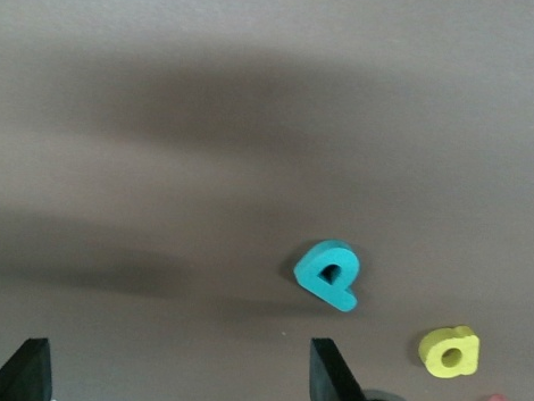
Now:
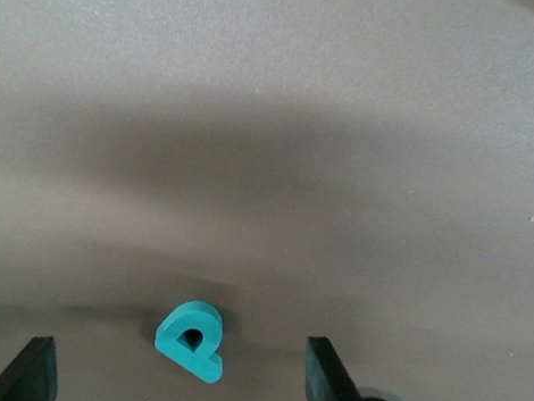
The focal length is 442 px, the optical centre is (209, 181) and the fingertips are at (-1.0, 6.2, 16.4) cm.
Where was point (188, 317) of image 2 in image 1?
[328, 255]
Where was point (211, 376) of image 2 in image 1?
[346, 306]
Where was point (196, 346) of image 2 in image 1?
[334, 279]
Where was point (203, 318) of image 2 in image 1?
[341, 254]
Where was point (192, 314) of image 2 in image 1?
[331, 251]
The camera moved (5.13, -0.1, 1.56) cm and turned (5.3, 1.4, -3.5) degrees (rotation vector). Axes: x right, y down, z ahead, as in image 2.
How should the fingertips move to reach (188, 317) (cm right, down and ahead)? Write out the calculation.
Same point in image 1: (328, 255)
Lens distortion: small
With the camera's turn undone = (328, 255) rotated by (-5.3, -1.4, 3.5) degrees = (313, 304)
Parallax in x = 313 - 188 = 125 px
Pixels from centre = 313 - 209 = 104 px
Depth = (focal length * move right - pixels from centre * move ahead) / parallax = (442 * 5.13 - 104 * 1.56) / 125 = (2267.46 - 162.24) / 125 = 2105.22 / 125 = 16.8 cm
Right of the camera = (x - centre x) * depth / focal length = (188 - 209) * 16.8 / 442 = -0.8 cm
Down from the camera = (y - centre y) * depth / focal length = (317 - 181) * 16.8 / 442 = 5.2 cm
Offset = (right, down, depth) - fingertips = (-0.8, 5.2, 16.8) - (-1.0, 6.2, 16.4) = (0.2, -1.0, 0.4) cm
Is that point where the fingertips would close? maybe
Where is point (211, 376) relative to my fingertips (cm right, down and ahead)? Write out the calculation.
Same point in image 1: (346, 306)
Lens distortion: small
With the camera's turn undone = (346, 306) rotated by (-5.3, -1.4, 3.5) degrees = (329, 359)
Parallax in x = 329 - 211 = 118 px
Pixels from centre = 329 - 209 = 120 px
Depth = (focal length * move right - pixels from centre * move ahead) / parallax = (442 * 5.13 - 120 * 1.56) / 118 = (2267.46 - 187.2) / 118 = 2080.26 / 118 = 17.6 cm
Right of the camera = (x - centre x) * depth / focal length = (211 - 209) * 17.6 / 442 = 0.1 cm
Down from the camera = (y - centre y) * depth / focal length = (376 - 181) * 17.6 / 442 = 7.8 cm
Offset = (right, down, depth) - fingertips = (0.1, 7.8, 17.6) - (-1.0, 6.2, 16.4) = (1.1, 1.6, 1.2) cm
Is that point where the fingertips would close? maybe
